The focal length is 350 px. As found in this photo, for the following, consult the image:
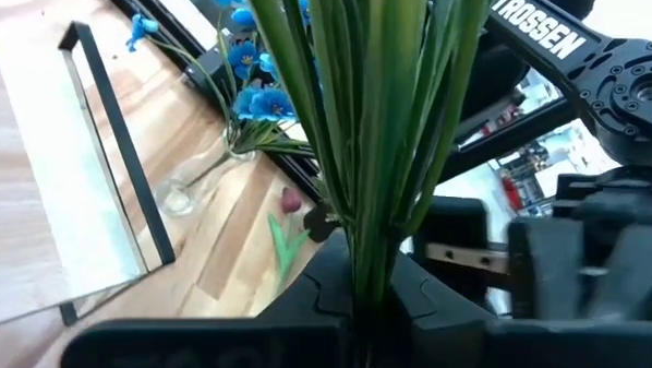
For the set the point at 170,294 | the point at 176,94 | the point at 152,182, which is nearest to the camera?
the point at 170,294

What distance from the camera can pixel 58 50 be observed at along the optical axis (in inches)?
11.11

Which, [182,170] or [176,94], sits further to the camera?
[176,94]

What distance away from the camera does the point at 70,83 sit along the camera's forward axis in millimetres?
278

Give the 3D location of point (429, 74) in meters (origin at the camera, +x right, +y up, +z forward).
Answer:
(0.020, 0.021, 0.067)

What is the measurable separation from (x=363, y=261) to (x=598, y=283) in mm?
99

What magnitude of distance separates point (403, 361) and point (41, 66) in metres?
0.331

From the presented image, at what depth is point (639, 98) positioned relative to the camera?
0.207 metres

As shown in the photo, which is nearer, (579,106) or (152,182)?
(579,106)

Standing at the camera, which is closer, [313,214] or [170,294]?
[170,294]

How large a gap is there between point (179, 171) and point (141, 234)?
0.258m

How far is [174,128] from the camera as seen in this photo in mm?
540

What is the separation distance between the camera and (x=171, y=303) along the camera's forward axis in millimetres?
416

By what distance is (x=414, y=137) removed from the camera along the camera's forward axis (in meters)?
0.070

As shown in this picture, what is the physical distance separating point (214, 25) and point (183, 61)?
0.593 feet

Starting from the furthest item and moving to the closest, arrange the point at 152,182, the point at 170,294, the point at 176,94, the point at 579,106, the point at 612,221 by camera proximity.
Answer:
the point at 176,94 → the point at 152,182 → the point at 170,294 → the point at 579,106 → the point at 612,221

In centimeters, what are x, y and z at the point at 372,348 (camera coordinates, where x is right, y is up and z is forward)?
(1.0, -3.7, 7.8)

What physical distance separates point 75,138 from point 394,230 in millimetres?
278

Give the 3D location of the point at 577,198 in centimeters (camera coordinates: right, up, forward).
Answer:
(14.1, -0.8, 19.6)

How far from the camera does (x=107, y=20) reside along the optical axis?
0.530 meters

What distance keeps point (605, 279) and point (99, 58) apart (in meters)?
0.338

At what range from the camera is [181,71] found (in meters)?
0.607

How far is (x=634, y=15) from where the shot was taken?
2660 millimetres
